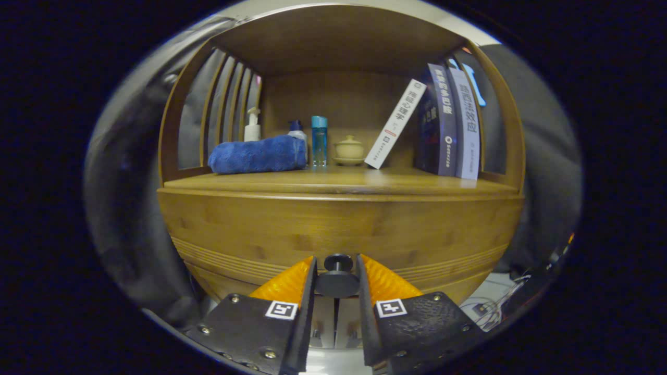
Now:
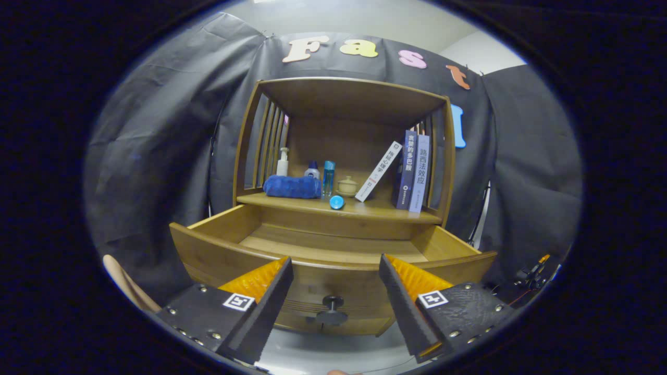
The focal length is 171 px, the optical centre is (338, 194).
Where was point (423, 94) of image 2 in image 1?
[439, 28]
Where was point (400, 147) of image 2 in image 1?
[423, 86]
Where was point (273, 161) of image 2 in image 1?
[237, 128]
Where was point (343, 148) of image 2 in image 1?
[337, 102]
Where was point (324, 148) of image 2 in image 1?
[312, 107]
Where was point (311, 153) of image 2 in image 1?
[294, 114]
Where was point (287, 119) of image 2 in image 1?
[259, 79]
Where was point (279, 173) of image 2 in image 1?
[248, 143]
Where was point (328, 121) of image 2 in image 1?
[312, 73]
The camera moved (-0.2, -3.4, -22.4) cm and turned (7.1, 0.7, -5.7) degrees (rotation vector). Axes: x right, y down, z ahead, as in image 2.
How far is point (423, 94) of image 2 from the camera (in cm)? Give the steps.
Same point in image 1: (439, 28)
Lens distortion: too large to triangulate
Estimated depth ≈ 36.1 cm
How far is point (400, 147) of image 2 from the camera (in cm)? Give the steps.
Same point in image 1: (423, 86)
Lens distortion: too large to triangulate
Estimated depth ≈ 51.1 cm
